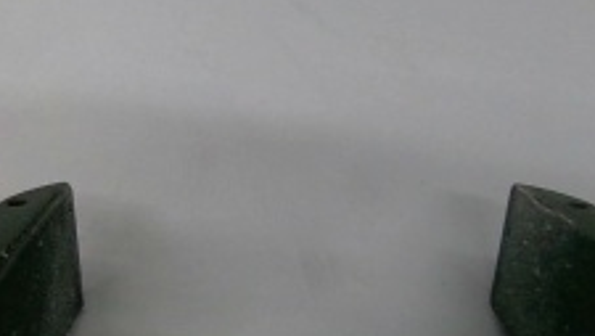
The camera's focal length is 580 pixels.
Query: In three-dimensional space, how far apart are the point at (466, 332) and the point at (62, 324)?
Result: distance from the point at (466, 332) to the point at (62, 324) is roughly 6.9 cm
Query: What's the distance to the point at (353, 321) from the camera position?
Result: Relative to the camera, the point at (353, 321) sits at a depth of 10.2 cm.
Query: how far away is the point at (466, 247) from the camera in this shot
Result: The estimated depth of the point at (466, 247) from the camera is 11.2 cm.
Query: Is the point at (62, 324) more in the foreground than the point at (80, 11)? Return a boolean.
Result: True
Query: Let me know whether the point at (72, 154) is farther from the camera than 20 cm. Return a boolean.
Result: False
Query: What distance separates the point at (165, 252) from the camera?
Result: The point at (165, 252) sits 10.5 cm from the camera.
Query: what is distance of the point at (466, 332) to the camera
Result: The estimated depth of the point at (466, 332) from the camera is 10.3 cm.
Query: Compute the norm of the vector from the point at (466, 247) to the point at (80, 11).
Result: The distance separating the point at (466, 247) and the point at (80, 11) is roughly 10.0 cm.
